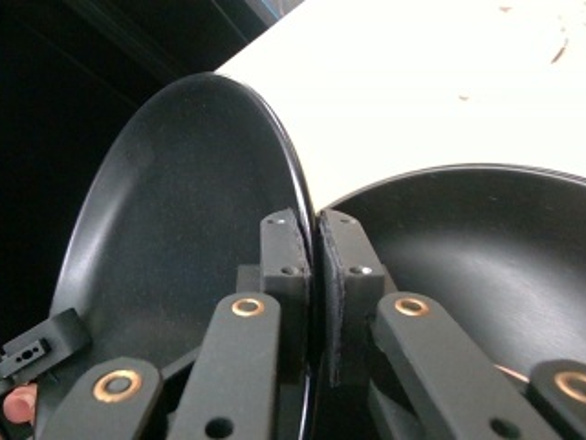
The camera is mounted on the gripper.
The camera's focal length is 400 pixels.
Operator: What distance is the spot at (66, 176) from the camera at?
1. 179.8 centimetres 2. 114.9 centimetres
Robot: 2.
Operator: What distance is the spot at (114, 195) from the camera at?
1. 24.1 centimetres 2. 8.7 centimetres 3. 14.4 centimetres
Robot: 1.
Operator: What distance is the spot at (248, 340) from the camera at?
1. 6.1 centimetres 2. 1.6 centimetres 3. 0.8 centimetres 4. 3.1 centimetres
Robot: 1.
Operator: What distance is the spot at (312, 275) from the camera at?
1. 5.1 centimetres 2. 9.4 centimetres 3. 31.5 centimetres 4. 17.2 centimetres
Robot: 2.
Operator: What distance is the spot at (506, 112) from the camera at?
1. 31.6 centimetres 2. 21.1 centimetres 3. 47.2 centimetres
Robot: 2.
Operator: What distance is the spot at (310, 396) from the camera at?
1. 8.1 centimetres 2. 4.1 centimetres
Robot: 1.
